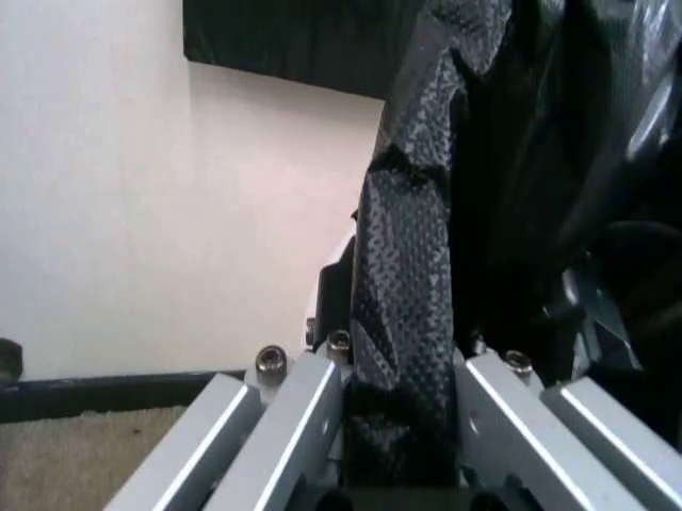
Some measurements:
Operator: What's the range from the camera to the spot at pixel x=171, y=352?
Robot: Around 50.6 cm.
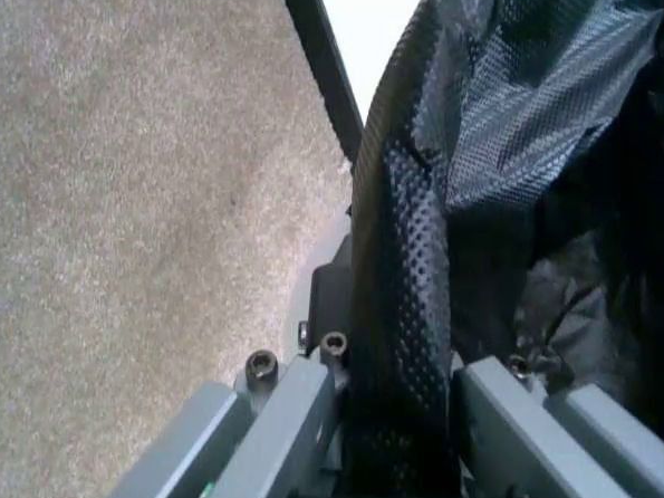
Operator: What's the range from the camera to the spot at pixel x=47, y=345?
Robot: Around 30.1 cm.
